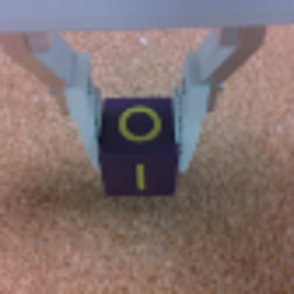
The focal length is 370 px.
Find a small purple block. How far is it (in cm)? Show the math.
Location: (138, 155)
Edge pixels: (103, 147), (176, 147)
Size in the image = 176 − 103 = 73 px
Actual size ≈ 3.2 cm
Depth = focal length × actual size / size in the image = 370 × 3.2 / 73 = 16.2 cm
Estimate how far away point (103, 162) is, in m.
0.16
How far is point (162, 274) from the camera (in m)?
0.18
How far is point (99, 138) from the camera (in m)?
0.16
